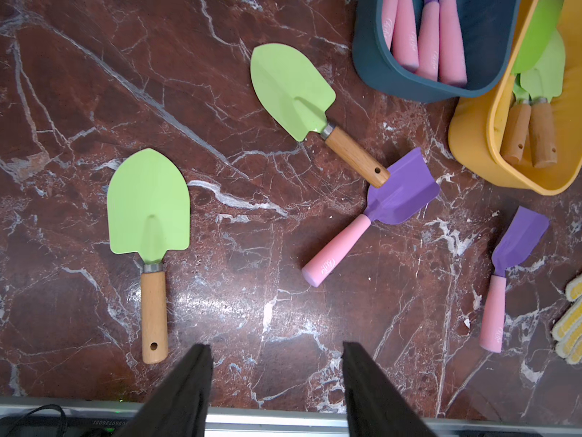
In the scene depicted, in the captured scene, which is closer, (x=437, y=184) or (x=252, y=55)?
(x=252, y=55)

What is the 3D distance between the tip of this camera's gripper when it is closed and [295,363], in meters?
0.249

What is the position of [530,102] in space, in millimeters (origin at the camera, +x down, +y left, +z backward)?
(-152, -334, -364)

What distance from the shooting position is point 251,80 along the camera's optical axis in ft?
0.823

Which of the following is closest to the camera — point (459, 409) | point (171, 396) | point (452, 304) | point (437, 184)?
point (171, 396)

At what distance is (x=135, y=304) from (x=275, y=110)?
0.243 m

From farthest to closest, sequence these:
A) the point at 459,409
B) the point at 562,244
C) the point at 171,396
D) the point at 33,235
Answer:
the point at 562,244 > the point at 459,409 > the point at 33,235 > the point at 171,396

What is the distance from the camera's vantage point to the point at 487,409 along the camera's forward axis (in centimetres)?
43.4

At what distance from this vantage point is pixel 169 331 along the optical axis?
261mm

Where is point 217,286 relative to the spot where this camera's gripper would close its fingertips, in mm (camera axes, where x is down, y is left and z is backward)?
(22, 78, -176)

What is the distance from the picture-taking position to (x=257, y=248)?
0.922 ft

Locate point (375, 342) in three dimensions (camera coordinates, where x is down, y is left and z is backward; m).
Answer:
(0.161, -0.115, -0.347)

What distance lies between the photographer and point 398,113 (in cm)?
31.9

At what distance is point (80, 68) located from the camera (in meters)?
0.211

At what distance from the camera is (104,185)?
0.747 ft

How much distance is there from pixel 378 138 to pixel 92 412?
0.431 meters

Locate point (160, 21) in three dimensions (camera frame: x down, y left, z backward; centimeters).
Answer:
(-17.8, 12.6, -22.7)

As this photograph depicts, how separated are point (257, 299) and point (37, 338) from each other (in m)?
0.218

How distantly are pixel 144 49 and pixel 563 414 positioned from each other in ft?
2.861

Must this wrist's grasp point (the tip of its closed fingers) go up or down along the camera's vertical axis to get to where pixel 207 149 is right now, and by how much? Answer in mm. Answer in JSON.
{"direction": "up", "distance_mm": 118}

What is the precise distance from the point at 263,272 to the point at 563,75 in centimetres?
48.6

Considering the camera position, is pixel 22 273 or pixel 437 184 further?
pixel 437 184

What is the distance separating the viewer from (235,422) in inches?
11.60

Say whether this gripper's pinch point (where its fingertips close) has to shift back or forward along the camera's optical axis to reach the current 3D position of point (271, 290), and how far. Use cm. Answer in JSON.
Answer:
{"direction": "forward", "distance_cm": 19.6}

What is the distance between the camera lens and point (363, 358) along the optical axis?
0.083 meters

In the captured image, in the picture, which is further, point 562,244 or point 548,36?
point 562,244

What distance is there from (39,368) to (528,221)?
0.635 metres
